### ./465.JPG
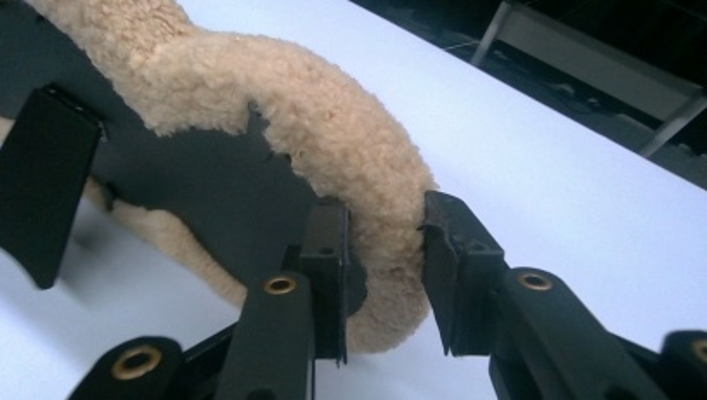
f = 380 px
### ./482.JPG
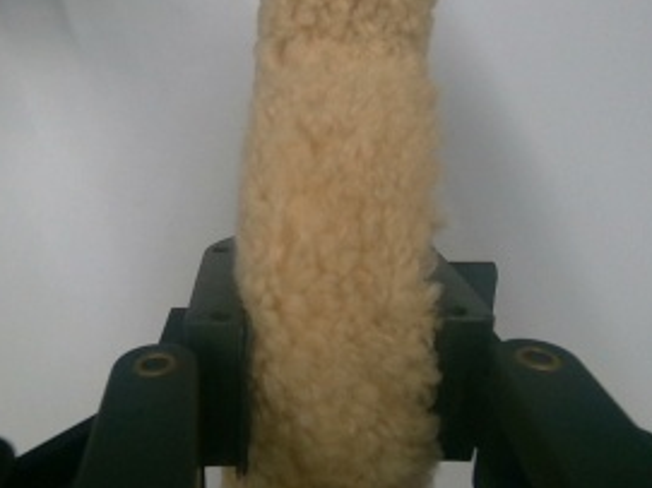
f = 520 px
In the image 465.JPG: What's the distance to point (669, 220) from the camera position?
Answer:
~13.0 in
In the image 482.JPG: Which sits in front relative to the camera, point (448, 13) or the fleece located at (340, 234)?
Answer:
The fleece located at (340, 234)
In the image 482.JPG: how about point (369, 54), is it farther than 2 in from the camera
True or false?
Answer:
True
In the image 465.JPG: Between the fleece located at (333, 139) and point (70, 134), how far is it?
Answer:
~4.8 in
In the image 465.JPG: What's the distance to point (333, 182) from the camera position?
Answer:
~3.8 in
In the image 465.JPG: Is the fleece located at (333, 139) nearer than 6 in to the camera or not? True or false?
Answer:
True
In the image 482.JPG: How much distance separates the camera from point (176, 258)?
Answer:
~9.6 in
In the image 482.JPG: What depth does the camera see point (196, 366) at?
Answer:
~2.8 in
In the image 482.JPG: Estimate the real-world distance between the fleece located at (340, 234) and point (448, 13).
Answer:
~9.2 in
